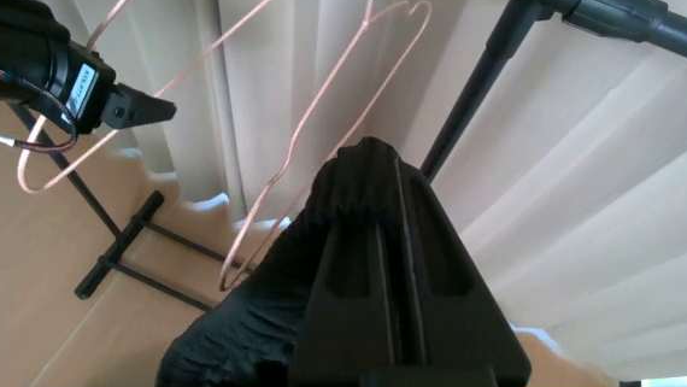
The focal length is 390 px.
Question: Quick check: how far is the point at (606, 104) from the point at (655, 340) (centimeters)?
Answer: 84.7 centimeters

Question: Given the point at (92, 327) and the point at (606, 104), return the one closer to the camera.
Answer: the point at (606, 104)

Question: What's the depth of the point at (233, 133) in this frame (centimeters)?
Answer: 98.9 centimeters

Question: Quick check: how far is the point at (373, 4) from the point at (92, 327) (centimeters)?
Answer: 120.1 centimeters

